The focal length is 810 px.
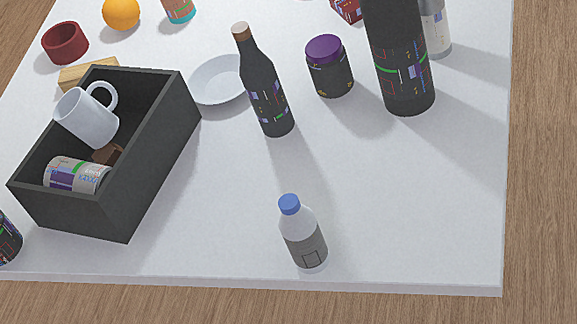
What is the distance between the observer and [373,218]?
4.162 feet

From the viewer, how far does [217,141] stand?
1477 mm

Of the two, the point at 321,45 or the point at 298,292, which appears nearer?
the point at 321,45

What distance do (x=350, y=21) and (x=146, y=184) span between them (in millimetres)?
514

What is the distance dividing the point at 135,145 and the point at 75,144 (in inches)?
7.98

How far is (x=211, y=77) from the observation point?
5.234 ft

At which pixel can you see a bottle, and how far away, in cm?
[432, 15], 139.1 cm

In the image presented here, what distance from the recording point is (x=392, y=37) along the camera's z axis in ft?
4.14

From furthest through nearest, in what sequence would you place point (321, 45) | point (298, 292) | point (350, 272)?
point (298, 292) → point (321, 45) → point (350, 272)

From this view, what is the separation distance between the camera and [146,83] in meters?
1.50

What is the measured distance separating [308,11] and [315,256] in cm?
63.8

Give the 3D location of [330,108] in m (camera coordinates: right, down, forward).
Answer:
(0.074, -0.096, 1.456)

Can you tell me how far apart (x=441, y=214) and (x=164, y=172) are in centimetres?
49.9

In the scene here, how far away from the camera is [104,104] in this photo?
1.57 m

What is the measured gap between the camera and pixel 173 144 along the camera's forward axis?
145.7cm

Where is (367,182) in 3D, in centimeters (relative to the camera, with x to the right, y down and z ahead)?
(12.8, 3.3, 131.9)

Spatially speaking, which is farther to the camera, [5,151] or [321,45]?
[5,151]

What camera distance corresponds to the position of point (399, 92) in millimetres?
1350
